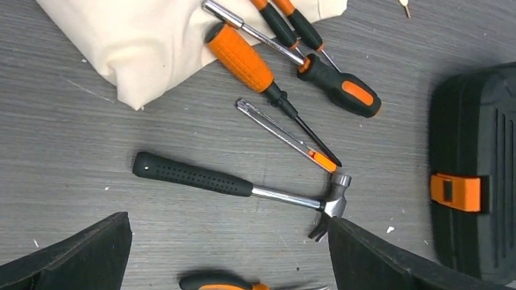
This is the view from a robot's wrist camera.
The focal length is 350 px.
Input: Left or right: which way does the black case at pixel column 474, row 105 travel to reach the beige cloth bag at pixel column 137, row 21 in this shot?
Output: left
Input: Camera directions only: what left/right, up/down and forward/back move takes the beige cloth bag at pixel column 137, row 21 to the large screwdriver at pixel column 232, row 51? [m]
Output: 0.068 to the right / 0.008 down / 0.036 forward
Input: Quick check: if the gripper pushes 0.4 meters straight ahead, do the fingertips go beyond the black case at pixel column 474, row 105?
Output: yes
